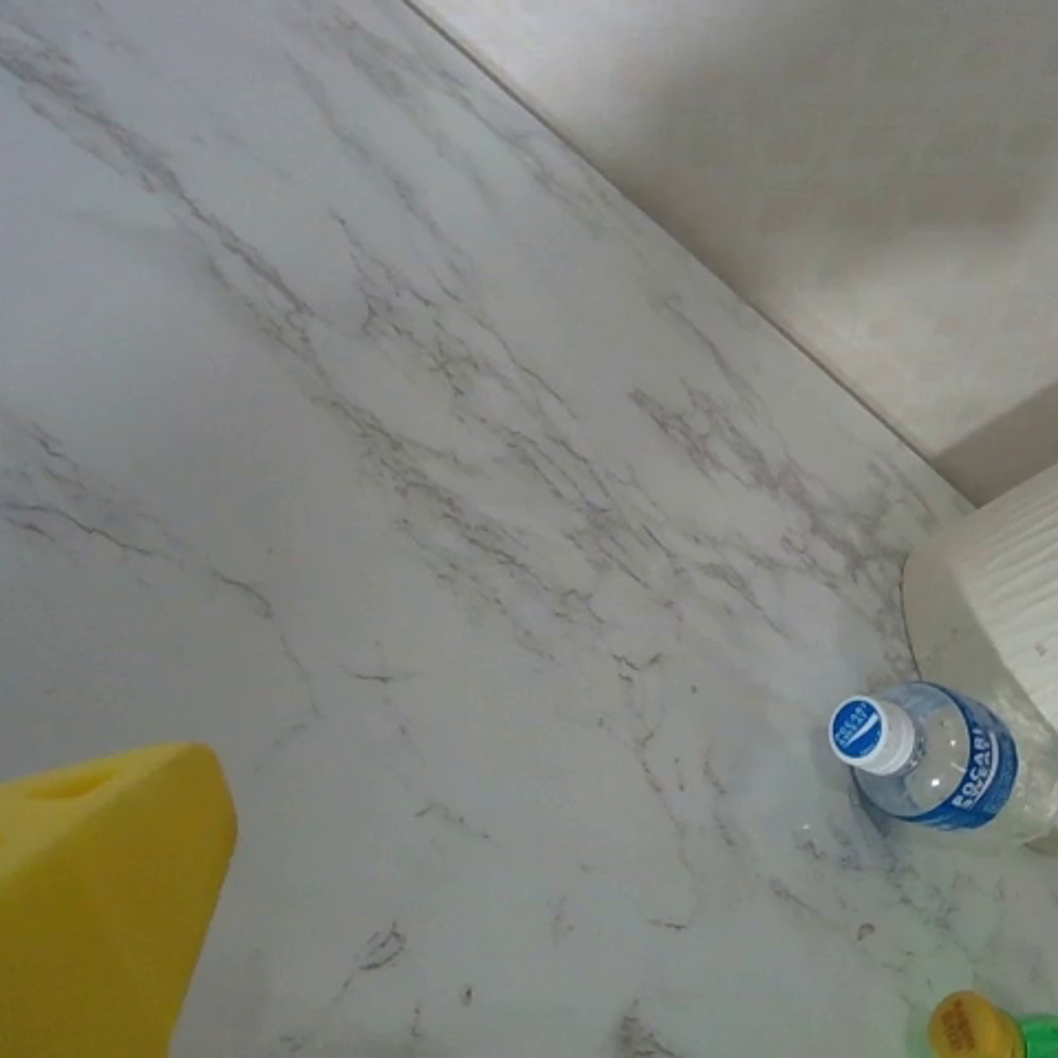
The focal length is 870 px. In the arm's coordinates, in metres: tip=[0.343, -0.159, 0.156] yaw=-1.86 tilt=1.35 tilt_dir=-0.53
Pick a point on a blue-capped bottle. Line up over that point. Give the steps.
Blue-capped bottle: at (944, 761)
Spot straight below the gripper: (139, 1001)
Offset right in the image ≈ 0.267 m
Offset up in the image ≈ 0.133 m
Image right, in the arm's axes = (cos(yaw), sin(yaw)) = (cos(-1.86), sin(-1.86)) = (-0.285, -0.958)
Image up, in the arm's axes = (-sin(yaw), cos(yaw)) = (0.958, -0.285)
Move = offset right * image right + offset up * image up = 0.267 * (-0.285, -0.958) + 0.133 * (0.958, -0.285) = (0.051, -0.294) m
New position = tip + move = (0.343, -0.159) + (0.051, -0.294) = (0.394, -0.453) m
Distance to move = sqrt(0.051^2 + (-0.294)^2) = 0.298 m
Lined up before moving (within 0.02 m)? 0.298 >= 0.02, so no
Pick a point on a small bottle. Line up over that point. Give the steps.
Small bottle: at (968, 1026)
Spot straight below the gripper: (139, 1001)
Offset right in the image ≈ 0.300 m
Offset up in the image ≈ 0.039 m (as if seen from straight overhead; perspective puts the point's pixel below the landing spot)
Image right, in the arm's axes = (cos(yaw), sin(yaw)) = (cos(-1.86), sin(-1.86)) = (-0.285, -0.958)
Image up, in the arm's axes = (-sin(yaw), cos(yaw)) = (0.958, -0.285)
Move = offset right * image right + offset up * image up = 0.300 * (-0.285, -0.958) + 0.039 * (0.958, -0.285) = (-0.048, -0.299) m
New position = tip + move = (0.343, -0.159) + (-0.048, -0.299) = (0.295, -0.458) m
Distance to move = sqrt((-0.048)^2 + (-0.299)^2) = 0.303 m
Lined up before moving (within 0.02 m)? 0.303 >= 0.02, so no
